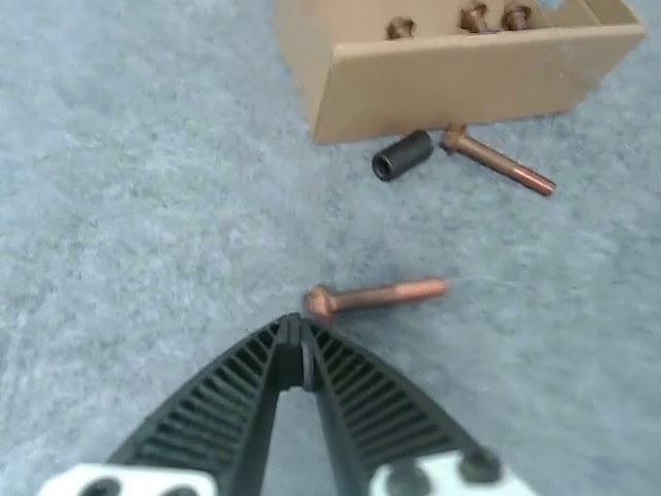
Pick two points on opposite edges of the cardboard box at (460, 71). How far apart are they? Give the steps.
Actual size ≈ 19.5 cm
Opposite edges: (291, 71), (609, 71)
Apparent size = 609 - 291 = 318 px
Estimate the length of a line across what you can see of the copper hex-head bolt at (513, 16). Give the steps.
Actual size ≈ 1.7 cm
Opposite edges: (503, 15), (528, 18)
Apparent size = √((528 - 503)² + (18 - 15)²) = 25 px
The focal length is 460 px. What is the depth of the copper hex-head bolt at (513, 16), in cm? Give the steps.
Depth = focal length · actual size / apparent size = 460 · 1.7 / 25 = 31.3 cm
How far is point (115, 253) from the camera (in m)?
0.23
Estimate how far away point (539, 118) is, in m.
0.32
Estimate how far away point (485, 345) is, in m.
0.24
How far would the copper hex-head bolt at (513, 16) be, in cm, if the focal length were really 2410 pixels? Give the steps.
Depth = focal length · actual size / apparent size = 2410 · 1.7 / 25 = 163.9 cm
